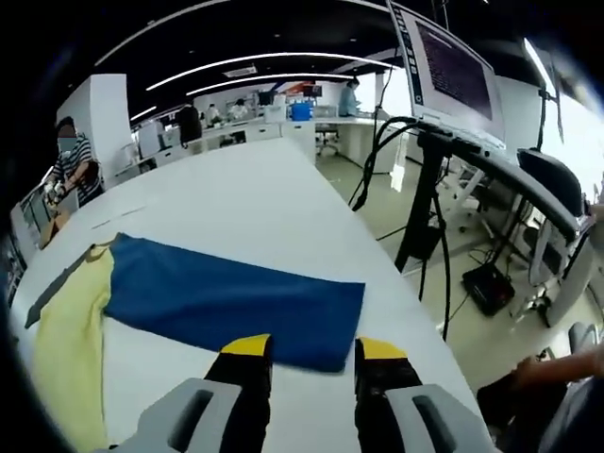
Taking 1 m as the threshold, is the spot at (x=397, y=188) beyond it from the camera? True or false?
true

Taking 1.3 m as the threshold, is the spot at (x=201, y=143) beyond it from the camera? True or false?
true

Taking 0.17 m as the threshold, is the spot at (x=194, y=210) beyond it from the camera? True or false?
true

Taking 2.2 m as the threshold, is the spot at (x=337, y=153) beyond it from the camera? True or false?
true

